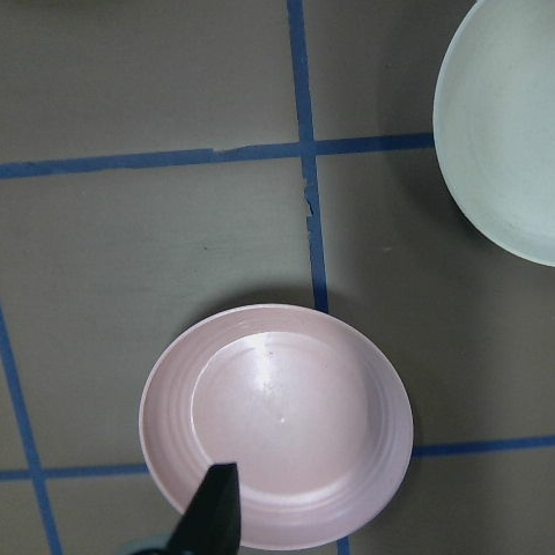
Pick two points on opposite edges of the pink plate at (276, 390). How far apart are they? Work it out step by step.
Real size ~ 20.3 cm
Edges: (157, 361), (395, 488)
Size in pixels = sqrt((395 - 157)**2 + (488 - 361)**2) = 270 px
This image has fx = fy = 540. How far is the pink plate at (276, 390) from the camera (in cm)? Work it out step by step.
Distance = focal length * real size / size in pixels = 540 * 20.3 / 270 = 40.6 cm
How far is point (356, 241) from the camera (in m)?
0.387
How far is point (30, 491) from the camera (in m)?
0.443
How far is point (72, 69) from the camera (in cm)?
35.5
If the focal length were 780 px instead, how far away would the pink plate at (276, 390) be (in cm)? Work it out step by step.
Distance = focal length * real size / size in pixels = 780 * 20.3 / 270 = 58.6 cm
